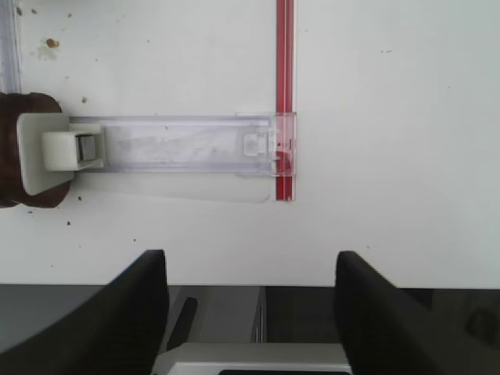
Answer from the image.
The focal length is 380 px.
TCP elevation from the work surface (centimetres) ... 12
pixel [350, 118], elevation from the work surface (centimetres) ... 0
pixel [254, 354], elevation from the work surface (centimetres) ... 2
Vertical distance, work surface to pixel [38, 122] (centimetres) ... 5
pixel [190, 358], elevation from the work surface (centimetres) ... 2
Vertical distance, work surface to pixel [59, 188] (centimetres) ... 3
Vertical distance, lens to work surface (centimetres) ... 23
